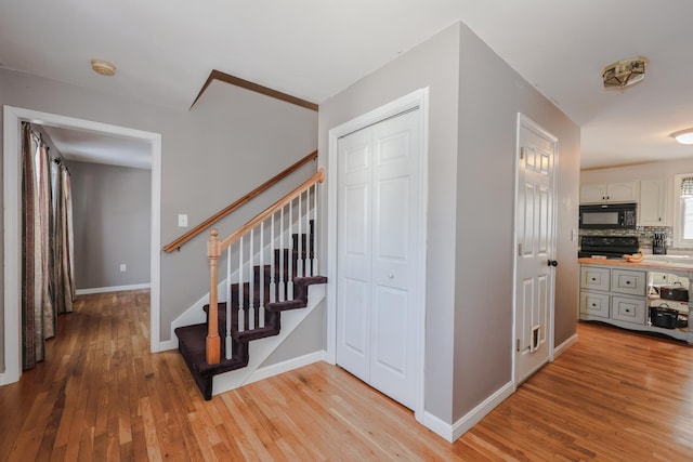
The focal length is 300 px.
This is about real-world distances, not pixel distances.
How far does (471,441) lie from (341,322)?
3.96 feet

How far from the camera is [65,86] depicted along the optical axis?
95.7 inches

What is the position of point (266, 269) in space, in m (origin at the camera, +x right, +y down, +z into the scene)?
(-0.83, 0.40, 3.13)

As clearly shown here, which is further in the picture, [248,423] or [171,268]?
[171,268]

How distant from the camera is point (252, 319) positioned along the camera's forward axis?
2279 mm

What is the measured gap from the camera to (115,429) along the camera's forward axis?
5.71ft

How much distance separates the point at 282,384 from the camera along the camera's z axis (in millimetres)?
2271

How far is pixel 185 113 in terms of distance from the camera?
303 cm

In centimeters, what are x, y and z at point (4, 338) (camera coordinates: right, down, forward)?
(-248, 78, 219)

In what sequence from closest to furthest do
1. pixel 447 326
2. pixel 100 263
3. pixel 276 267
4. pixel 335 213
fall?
pixel 447 326, pixel 335 213, pixel 276 267, pixel 100 263

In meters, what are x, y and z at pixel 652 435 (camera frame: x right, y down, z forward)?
(1.78, 1.19, 1.76)

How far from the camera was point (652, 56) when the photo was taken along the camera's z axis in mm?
1965

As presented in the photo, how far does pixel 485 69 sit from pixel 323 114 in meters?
1.37

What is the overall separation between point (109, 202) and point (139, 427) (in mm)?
5002

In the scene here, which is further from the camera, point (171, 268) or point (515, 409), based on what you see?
point (171, 268)

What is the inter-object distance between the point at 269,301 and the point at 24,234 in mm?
2030

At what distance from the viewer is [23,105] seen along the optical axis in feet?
7.44

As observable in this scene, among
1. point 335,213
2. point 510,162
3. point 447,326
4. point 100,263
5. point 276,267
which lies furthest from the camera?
point 100,263

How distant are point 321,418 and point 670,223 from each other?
5.41m

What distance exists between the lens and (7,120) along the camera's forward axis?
2199 mm

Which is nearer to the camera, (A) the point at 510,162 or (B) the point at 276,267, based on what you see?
(A) the point at 510,162

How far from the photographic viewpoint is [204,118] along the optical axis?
3133 millimetres

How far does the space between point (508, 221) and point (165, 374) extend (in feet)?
9.34
